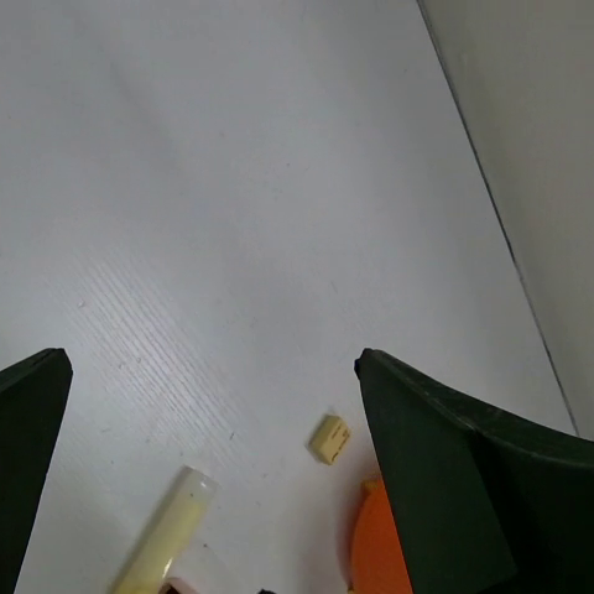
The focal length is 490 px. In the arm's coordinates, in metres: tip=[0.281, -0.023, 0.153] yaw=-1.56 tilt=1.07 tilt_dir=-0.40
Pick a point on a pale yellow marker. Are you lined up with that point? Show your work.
Pale yellow marker: pixel (170, 532)
Going straight down, the gripper lands at: (67, 344)
Error right in the picture ≈ 0.061 m
Error up in the picture ≈ -0.117 m
Picture right, in the arm's axes = (cos(yaw), sin(yaw)) = (cos(-1.56), sin(-1.56)) = (0.011, -1.000)
Picture up, in the arm's axes = (-sin(yaw), cos(yaw)) = (1.000, 0.011)
Move = error right × picture right + error up × picture up = 0.061 × (0.011, -1.000) + (-0.117) × (1.000, 0.011) = (-0.116, -0.062) m
New position = tip + move = (0.281, -0.023) + (-0.116, -0.062) = (0.165, -0.085) m
Length of the move = √((-0.116)² + (-0.062)²) = 0.132 m
Lined up (within 0.02 m)? 0.132 ≥ 0.02, so no
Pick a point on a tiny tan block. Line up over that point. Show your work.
Tiny tan block: pixel (332, 436)
Going straight down, the gripper lands at: (67, 344)
Error right in the picture ≈ 0.201 m
Error up in the picture ≈ -0.076 m
Picture right, in the arm's axes = (cos(yaw), sin(yaw)) = (cos(-1.56), sin(-1.56)) = (0.011, -1.000)
Picture up, in the arm's axes = (-sin(yaw), cos(yaw)) = (1.000, 0.011)
Move = error right × picture right + error up × picture up = 0.201 × (0.011, -1.000) + (-0.076) × (1.000, 0.011) = (-0.074, -0.202) m
New position = tip + move = (0.281, -0.023) + (-0.074, -0.202) = (0.207, -0.225) m
Length of the move = √((-0.074)² + (-0.202)²) = 0.215 m
Already lined up (within 0.02 m)? 0.215 ≥ 0.02, so no
